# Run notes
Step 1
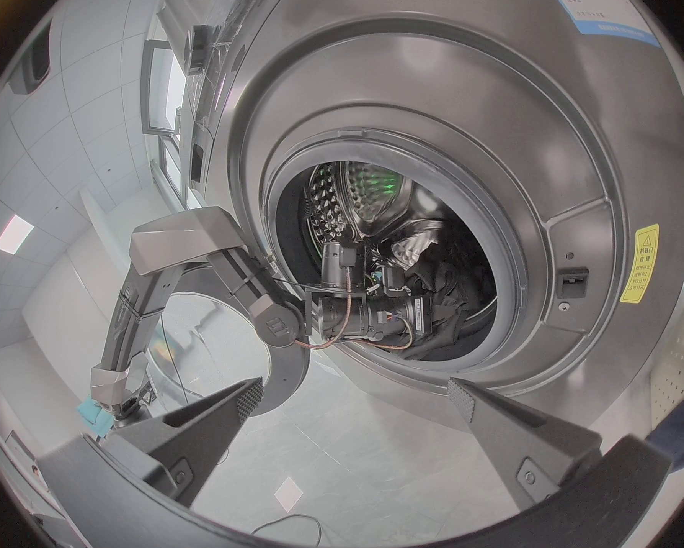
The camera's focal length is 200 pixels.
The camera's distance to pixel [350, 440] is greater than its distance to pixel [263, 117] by 342 millimeters.
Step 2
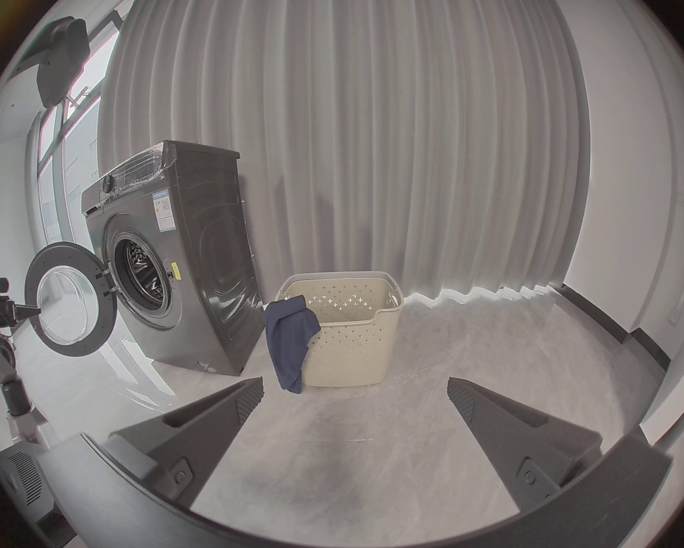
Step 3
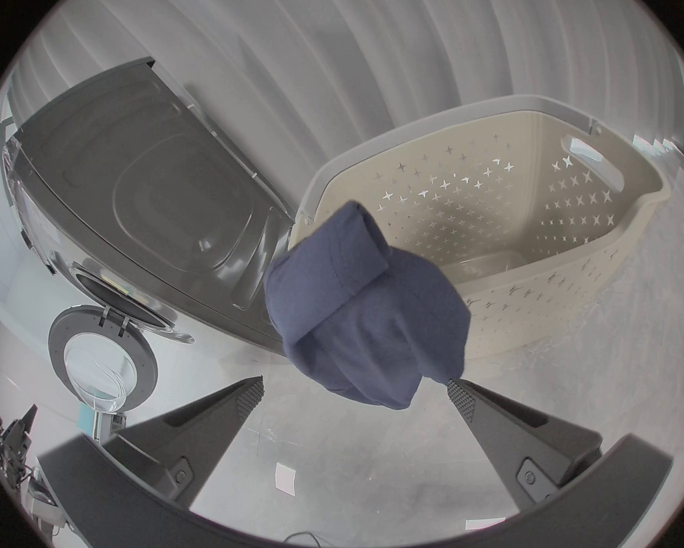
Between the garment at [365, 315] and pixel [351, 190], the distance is 264 millimeters.
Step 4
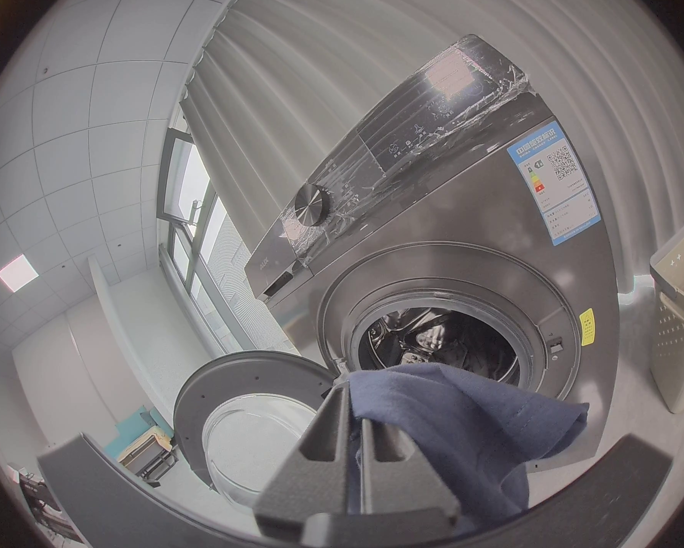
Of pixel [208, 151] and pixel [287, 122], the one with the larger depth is pixel [208, 151].
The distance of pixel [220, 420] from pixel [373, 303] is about 404 millimeters.
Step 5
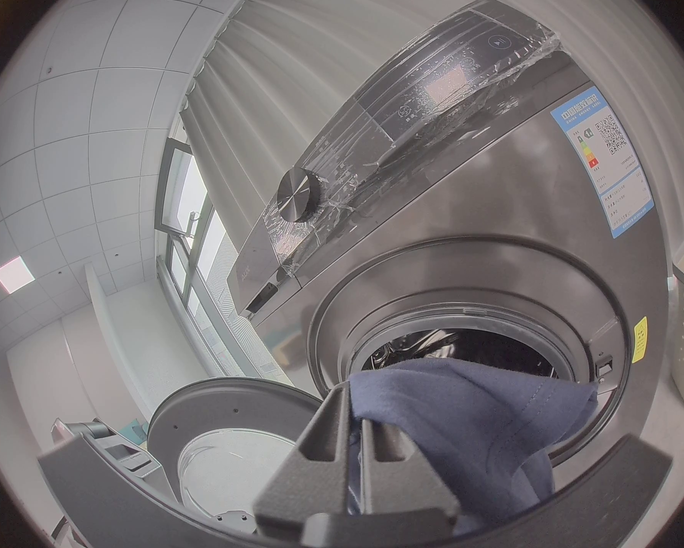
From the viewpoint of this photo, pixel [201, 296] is 2298 millimeters away.
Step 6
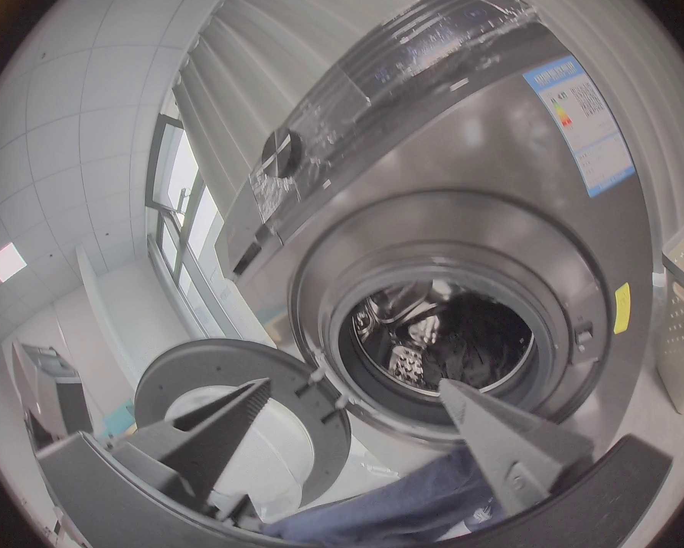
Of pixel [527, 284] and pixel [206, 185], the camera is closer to pixel [527, 284].
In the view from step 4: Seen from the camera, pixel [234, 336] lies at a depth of 2403 millimeters.
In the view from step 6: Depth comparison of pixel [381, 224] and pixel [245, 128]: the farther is pixel [245, 128].
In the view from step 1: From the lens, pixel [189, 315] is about 315 millimeters away.
